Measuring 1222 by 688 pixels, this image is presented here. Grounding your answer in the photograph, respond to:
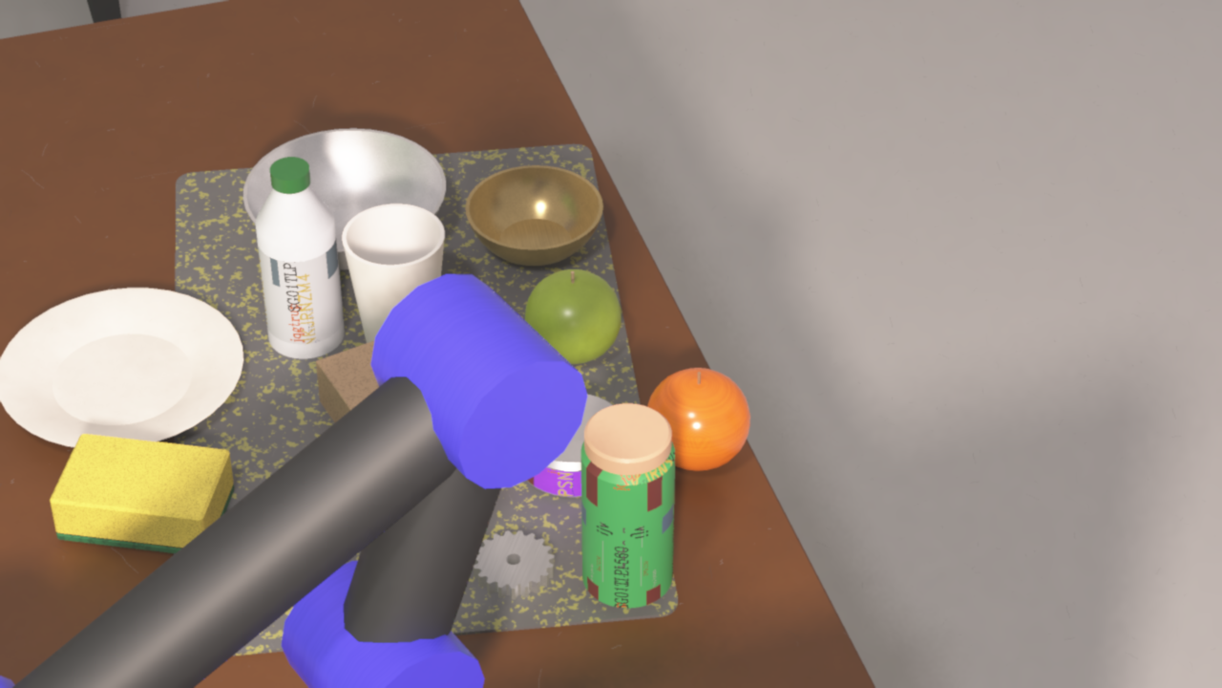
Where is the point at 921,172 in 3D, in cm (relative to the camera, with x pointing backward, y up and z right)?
(-347.7, 22.7, 41.1)

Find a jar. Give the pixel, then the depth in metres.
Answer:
(627,505), 1.787 metres

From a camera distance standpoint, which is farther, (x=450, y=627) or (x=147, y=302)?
(x=147, y=302)

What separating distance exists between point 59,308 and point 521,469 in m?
0.71

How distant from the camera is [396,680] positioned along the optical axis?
60.65 inches

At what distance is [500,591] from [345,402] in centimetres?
20.5

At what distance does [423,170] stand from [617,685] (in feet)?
1.83

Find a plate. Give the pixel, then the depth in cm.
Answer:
[120, 366], 205.3 cm

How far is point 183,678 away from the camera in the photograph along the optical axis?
4.885 feet

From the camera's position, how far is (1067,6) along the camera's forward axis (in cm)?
377.6

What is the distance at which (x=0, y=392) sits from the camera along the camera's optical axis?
2.01 meters

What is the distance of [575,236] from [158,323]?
34.8cm

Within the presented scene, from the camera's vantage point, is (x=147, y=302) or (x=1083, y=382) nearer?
(x=147, y=302)

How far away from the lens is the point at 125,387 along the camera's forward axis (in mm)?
2034

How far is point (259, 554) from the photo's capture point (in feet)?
4.85

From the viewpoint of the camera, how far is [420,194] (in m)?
2.19

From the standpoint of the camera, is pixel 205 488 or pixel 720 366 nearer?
pixel 205 488

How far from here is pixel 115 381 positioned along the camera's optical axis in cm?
203.9

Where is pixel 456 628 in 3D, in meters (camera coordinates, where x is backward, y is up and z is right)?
(-1.847, -0.200, -0.108)
